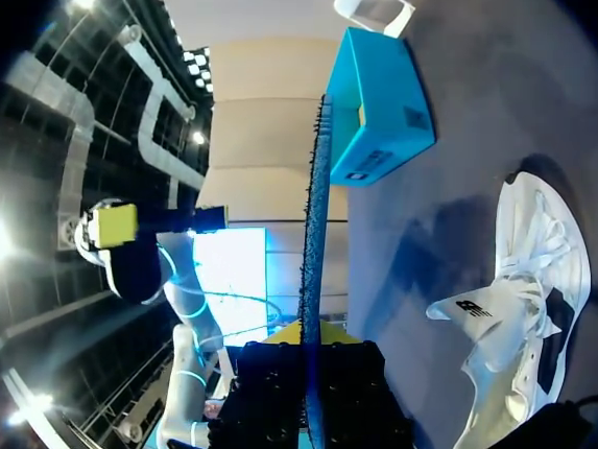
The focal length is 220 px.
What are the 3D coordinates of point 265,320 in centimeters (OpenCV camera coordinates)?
(-29.4, 81.1, 174.1)

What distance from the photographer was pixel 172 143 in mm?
4869

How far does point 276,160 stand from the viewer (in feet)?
7.43

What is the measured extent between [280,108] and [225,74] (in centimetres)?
73.4

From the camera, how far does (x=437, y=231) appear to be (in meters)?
0.33

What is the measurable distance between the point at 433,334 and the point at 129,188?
5.12 metres

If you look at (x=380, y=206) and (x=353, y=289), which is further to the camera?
(x=353, y=289)

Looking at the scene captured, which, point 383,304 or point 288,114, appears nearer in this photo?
point 383,304

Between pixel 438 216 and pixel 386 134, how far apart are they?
0.549ft

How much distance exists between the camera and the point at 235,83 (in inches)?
76.76

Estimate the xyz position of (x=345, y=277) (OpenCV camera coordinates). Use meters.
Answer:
(0.454, 0.509, 2.053)

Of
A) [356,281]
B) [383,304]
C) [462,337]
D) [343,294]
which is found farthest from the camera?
[343,294]

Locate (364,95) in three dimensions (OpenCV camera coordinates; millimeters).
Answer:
(105, -217, 310)

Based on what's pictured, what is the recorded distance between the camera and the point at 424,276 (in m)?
0.36

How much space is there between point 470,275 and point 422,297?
14.0 centimetres

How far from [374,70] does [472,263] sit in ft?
1.21

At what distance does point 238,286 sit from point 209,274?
0.919 ft

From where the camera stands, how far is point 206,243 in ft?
5.83

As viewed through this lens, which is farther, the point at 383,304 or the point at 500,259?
the point at 383,304

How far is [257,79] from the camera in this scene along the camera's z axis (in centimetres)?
195.1

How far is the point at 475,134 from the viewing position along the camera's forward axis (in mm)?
220

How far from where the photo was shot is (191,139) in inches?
216.19

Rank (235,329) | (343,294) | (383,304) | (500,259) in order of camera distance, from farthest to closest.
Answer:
(343,294) → (235,329) → (383,304) → (500,259)
